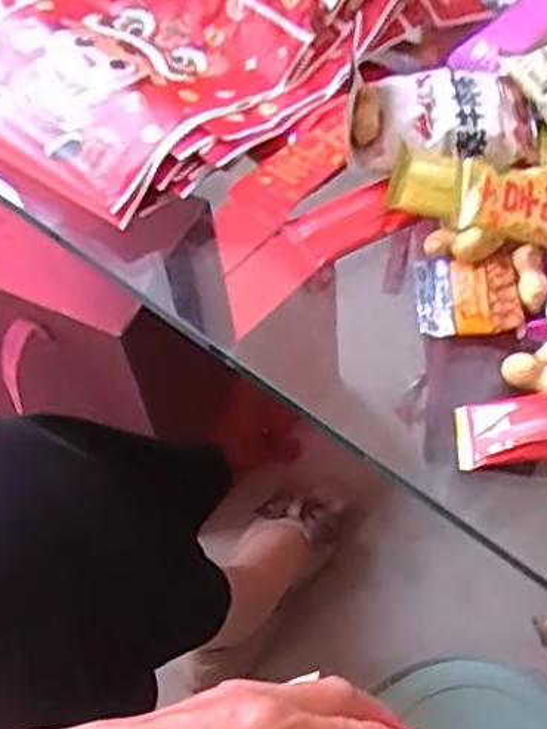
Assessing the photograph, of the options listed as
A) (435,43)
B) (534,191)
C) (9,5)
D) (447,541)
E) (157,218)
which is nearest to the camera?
(534,191)

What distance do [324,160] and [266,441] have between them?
0.500m

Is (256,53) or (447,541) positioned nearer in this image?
(256,53)

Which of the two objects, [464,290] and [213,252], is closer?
[464,290]

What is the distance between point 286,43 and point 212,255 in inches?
4.67

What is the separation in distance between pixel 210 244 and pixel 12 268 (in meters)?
0.227

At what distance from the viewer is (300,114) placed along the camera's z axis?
20.46 inches

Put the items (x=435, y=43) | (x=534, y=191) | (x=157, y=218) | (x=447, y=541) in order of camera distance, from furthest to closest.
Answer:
(x=447, y=541)
(x=435, y=43)
(x=157, y=218)
(x=534, y=191)

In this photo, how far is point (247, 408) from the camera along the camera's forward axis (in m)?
0.930

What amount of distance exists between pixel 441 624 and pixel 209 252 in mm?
461

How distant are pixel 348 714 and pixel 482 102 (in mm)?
313

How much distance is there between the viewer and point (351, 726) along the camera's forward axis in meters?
0.353

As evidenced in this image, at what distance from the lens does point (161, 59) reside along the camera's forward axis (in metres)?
0.556

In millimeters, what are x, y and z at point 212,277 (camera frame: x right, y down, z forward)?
(-34, -48, 561)

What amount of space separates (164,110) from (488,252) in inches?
7.43

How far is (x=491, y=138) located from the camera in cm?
47.2

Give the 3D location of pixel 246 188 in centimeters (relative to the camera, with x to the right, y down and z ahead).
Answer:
(-1.1, -8.6, 49.2)

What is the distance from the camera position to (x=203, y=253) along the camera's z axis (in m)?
0.538

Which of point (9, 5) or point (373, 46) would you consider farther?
point (9, 5)

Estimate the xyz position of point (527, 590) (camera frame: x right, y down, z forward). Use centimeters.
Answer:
(24.2, 21.4, 79.8)

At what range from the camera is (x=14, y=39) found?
57.0cm

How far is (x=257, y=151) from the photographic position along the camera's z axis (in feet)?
1.647

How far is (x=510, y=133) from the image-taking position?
47.4cm
